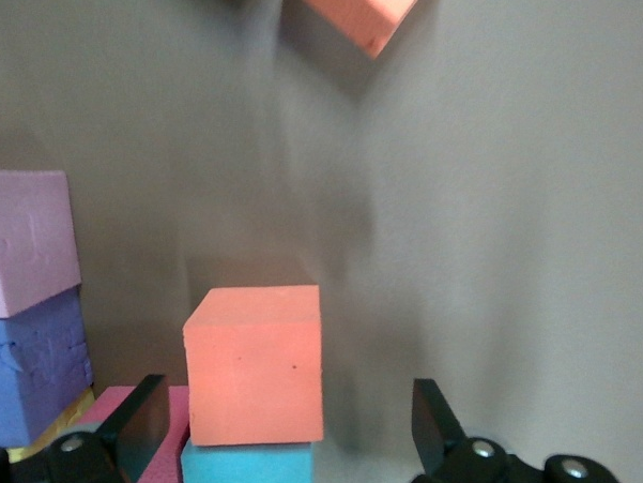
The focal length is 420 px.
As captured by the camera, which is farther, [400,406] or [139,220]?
[400,406]

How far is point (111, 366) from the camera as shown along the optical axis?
243mm

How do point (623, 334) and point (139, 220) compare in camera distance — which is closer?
point (139, 220)

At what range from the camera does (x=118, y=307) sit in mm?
237

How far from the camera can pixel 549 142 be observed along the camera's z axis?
229 millimetres

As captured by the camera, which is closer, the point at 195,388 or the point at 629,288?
the point at 195,388

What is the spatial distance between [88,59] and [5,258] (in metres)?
0.109

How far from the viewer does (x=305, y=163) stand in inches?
8.88

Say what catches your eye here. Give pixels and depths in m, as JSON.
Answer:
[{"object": "blue block", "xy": [25, 368], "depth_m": 0.188}, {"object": "orange block", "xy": [257, 361], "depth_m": 0.180}, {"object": "lilac block", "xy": [20, 240], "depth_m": 0.187}]

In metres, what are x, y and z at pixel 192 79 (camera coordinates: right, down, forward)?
(-0.068, -0.085, 0.217)

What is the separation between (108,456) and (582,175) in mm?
255

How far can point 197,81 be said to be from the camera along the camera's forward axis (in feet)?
0.712

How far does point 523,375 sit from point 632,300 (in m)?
0.078

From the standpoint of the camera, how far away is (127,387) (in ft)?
0.801

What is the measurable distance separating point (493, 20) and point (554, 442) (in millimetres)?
253

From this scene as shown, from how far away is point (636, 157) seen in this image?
0.232m

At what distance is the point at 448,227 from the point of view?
235mm

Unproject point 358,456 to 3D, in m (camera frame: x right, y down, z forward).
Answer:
(0.023, 0.135, 0.258)
